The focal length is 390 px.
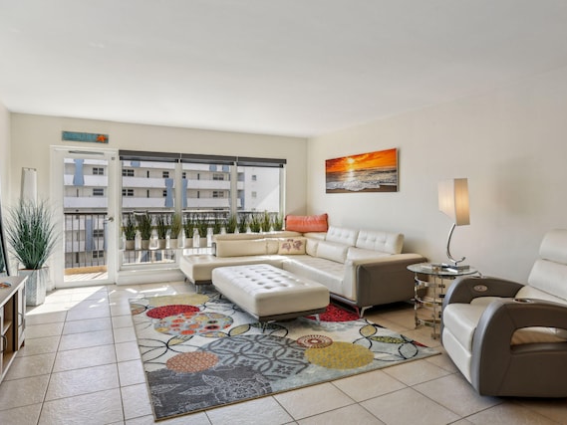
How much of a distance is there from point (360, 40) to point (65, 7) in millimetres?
1983

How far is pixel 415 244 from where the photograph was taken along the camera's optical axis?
4.94 metres

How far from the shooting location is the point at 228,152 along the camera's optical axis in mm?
6794

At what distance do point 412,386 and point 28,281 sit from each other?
453 cm

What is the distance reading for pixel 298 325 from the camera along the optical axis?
13.1 ft

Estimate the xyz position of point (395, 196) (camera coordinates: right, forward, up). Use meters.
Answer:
(1.54, 5.28, 0.22)

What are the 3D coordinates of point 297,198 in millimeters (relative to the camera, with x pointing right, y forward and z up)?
(272, 7417, 268)

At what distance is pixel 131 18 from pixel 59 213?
13.6 feet

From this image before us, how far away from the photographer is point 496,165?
393 cm

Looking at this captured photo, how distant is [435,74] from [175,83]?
2.56 meters

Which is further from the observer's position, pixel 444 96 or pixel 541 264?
pixel 444 96

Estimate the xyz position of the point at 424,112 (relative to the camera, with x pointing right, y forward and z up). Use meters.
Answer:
(1.78, 4.84, 1.26)

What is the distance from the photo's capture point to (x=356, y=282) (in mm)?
4255

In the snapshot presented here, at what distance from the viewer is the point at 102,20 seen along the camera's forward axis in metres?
2.62

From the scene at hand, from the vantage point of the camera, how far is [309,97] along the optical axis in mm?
4481

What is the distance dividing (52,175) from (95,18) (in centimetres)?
386

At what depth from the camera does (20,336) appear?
11.1ft

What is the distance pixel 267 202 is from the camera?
7.33 meters

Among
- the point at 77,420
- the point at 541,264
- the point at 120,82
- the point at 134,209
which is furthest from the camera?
the point at 134,209

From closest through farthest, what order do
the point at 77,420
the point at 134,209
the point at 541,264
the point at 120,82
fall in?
the point at 77,420 → the point at 541,264 → the point at 120,82 → the point at 134,209

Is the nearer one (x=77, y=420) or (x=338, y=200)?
(x=77, y=420)

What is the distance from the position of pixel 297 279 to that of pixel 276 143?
3521mm

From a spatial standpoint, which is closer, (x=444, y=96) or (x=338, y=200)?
(x=444, y=96)
